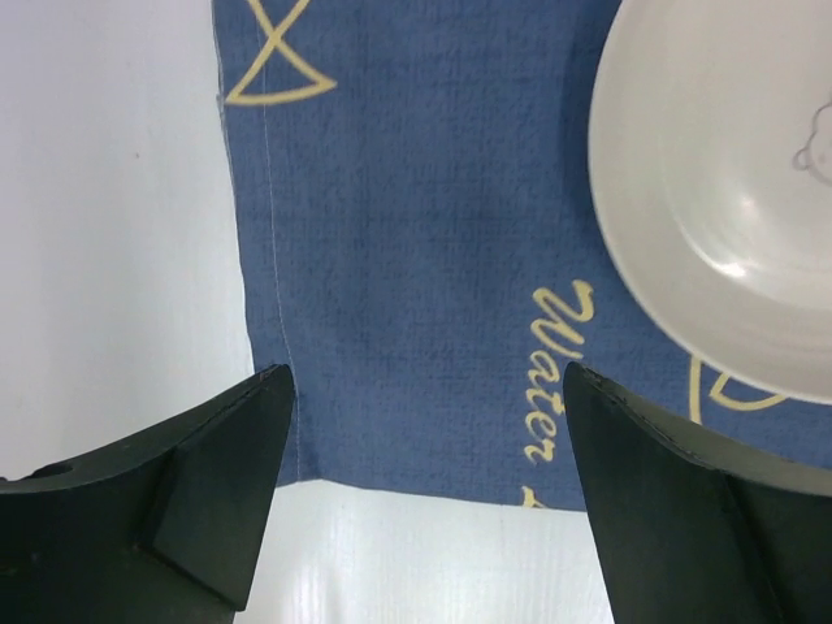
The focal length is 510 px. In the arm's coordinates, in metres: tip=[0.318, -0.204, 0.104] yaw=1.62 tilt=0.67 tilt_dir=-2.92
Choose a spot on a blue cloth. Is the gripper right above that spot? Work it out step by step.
Blue cloth: pixel (429, 272)
Going straight down, the gripper lands at: (452, 318)
Offset right in the image ~ -0.010 m
Offset up in the image ~ 0.021 m
Image right, in the arm's axes = (cos(yaw), sin(yaw)) = (cos(1.62), sin(1.62)) = (-0.049, 0.999)
Image up, in the arm's axes = (-sin(yaw), cos(yaw)) = (-0.999, -0.049)
Move = offset right * image right + offset up * image up = -0.010 * (-0.049, 0.999) + 0.021 * (-0.999, -0.049) = (-0.020, -0.011) m
Target = tip + move = (0.318, -0.204) + (-0.020, -0.011) = (0.298, -0.215) m
Distance to move = sqrt((-0.020)**2 + (-0.011)**2) = 0.023 m
Lined up (within 0.02 m)? 0.023 >= 0.02, so no
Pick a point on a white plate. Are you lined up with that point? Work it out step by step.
White plate: pixel (711, 116)
Going straight down, the gripper lands at: (452, 318)
Offset right in the image ~ 0.097 m
Offset up in the image ~ 0.082 m
Image right, in the arm's axes = (cos(yaw), sin(yaw)) = (cos(1.62), sin(1.62)) = (-0.049, 0.999)
Image up, in the arm's axes = (-sin(yaw), cos(yaw)) = (-0.999, -0.049)
Move = offset right * image right + offset up * image up = 0.097 * (-0.049, 0.999) + 0.082 * (-0.999, -0.049) = (-0.087, 0.093) m
Target = tip + move = (0.318, -0.204) + (-0.087, 0.093) = (0.231, -0.111) m
Distance to move = sqrt((-0.087)**2 + 0.093**2) = 0.127 m
Lined up (within 0.02 m)? 0.127 >= 0.02, so no
